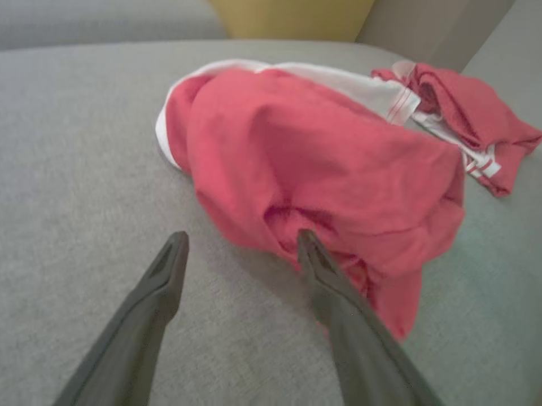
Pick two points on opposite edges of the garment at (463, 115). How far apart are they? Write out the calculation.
Actual size ≈ 18.5 cm
Edges: (400, 61), (519, 164)
Size in the image = sqrt((519 - 400)^2 + (164 - 61)^2) = 157 px
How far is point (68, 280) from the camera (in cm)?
12.8
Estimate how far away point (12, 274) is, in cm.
12.4
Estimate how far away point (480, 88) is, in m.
0.32
